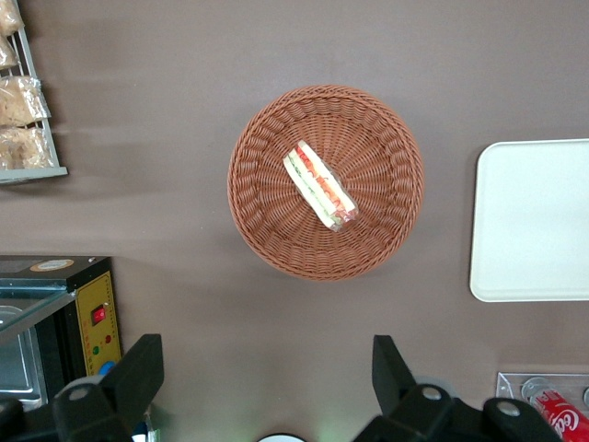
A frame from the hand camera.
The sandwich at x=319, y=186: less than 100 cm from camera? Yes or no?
Yes
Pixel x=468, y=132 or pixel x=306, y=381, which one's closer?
Of pixel x=306, y=381 and pixel x=468, y=132, the lower depth value goes to pixel x=468, y=132.
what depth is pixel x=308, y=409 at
Looking through the camera, pixel x=308, y=409 is about 67.9 cm away.
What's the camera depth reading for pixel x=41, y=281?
The distance between the lens and pixel x=41, y=281 is 51.9 cm.
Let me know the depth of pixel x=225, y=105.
The z-distance from the camera to pixel x=225, y=105 is 56.7 cm.
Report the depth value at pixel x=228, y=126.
The z-distance from the camera to pixel x=228, y=126 is 57.4 cm.
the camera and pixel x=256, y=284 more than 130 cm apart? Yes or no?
No
